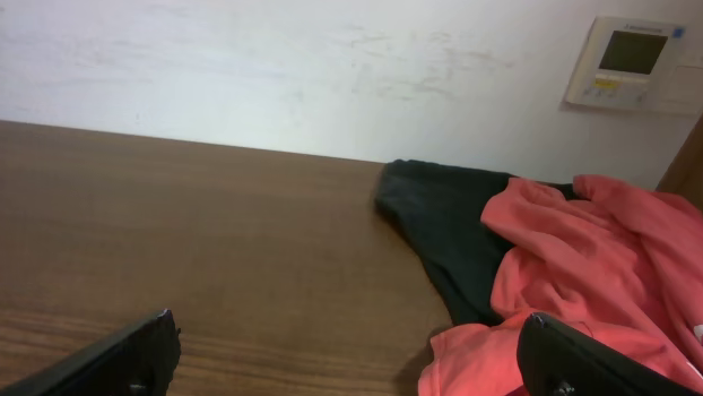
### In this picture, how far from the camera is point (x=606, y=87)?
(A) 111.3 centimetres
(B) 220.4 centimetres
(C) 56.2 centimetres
C

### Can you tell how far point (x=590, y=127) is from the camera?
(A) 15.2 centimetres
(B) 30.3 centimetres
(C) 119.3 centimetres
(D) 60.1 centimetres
D

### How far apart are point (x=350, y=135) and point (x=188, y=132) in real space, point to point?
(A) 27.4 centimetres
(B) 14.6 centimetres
A

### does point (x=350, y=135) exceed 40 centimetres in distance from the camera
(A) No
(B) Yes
B

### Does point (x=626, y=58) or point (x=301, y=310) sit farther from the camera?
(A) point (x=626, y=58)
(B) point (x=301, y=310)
A

